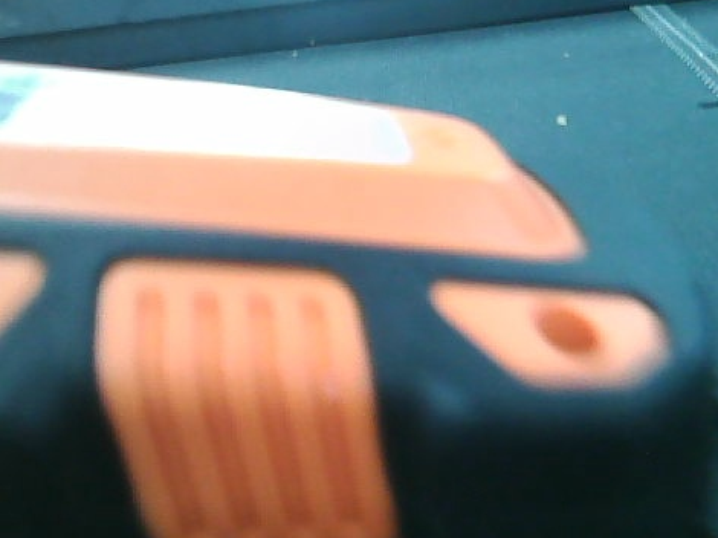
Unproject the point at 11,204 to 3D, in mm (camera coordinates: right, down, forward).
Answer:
(-31, -6, 68)

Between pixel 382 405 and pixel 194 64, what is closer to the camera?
pixel 382 405

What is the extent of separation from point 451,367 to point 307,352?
1.2 centimetres

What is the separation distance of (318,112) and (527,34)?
572mm

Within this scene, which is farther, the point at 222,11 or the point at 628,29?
the point at 222,11

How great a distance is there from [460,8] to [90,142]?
619 millimetres

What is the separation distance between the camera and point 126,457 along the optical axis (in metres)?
0.062

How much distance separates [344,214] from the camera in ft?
0.237

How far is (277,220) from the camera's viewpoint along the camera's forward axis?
7.0cm

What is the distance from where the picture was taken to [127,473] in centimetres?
6.2

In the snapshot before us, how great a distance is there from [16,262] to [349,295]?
28 millimetres

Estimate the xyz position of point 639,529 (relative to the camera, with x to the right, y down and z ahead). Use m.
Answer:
(0.024, 0.022, 0.066)

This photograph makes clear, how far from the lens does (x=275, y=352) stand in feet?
0.202

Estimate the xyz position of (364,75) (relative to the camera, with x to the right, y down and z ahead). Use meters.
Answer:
(0.004, -0.153, 0.588)

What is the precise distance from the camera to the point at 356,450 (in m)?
0.063

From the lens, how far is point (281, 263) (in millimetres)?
67

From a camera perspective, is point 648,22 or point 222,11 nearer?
point 648,22

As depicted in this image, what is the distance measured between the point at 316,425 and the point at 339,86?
538mm

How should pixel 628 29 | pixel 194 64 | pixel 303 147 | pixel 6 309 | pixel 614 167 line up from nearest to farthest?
pixel 6 309 → pixel 303 147 → pixel 614 167 → pixel 628 29 → pixel 194 64

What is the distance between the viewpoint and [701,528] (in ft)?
0.255

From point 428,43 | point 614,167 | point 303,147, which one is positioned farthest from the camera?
point 428,43

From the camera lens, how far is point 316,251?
6.8 centimetres

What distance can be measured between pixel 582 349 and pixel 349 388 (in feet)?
0.066
